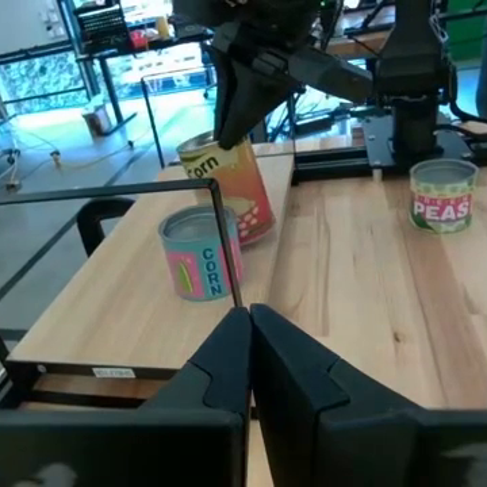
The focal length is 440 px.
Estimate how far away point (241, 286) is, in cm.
36.3
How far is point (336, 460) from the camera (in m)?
0.053
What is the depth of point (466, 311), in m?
0.352
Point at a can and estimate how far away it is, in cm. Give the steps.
Location: (209, 161)
Edge pixels: (205, 133), (258, 238)
Apparent size = √((258 − 205)² + (238 − 133)²) = 118 px
Real size ≈ 11.1 cm
Distance = focal length × real size / apparent size = 440 × 11.1 / 118 = 41.4 cm
